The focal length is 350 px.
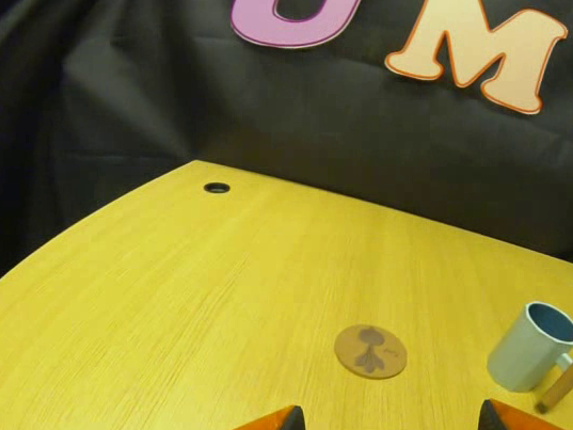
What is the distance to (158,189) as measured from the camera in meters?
0.665

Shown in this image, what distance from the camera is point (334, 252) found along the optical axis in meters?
0.541

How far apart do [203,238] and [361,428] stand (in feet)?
1.236

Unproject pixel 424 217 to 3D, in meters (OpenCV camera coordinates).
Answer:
(0.315, 0.000, 0.743)

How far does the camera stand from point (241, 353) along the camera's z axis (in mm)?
321

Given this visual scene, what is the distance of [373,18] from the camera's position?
1.880ft

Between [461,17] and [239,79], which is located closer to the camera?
[461,17]

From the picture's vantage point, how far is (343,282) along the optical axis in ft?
1.524

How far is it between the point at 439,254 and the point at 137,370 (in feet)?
1.786

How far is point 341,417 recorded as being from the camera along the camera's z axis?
9.98 inches

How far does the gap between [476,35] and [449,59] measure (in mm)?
86

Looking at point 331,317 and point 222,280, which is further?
point 222,280

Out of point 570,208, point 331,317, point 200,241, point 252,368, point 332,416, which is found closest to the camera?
point 332,416

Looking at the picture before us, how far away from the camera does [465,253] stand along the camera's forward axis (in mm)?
611

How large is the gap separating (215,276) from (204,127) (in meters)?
0.489

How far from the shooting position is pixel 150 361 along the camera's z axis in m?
0.292

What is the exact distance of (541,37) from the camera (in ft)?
1.577

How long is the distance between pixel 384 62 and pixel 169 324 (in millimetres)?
631

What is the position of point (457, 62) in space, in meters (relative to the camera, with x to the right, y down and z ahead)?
(0.305, -0.369, 0.569)

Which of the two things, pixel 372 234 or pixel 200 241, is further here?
pixel 372 234

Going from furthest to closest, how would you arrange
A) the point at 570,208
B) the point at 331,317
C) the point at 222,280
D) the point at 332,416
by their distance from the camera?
the point at 570,208
the point at 222,280
the point at 331,317
the point at 332,416

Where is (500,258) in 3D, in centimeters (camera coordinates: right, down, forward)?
(45.1, 9.6, 61.6)

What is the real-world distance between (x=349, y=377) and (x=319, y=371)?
0.103ft
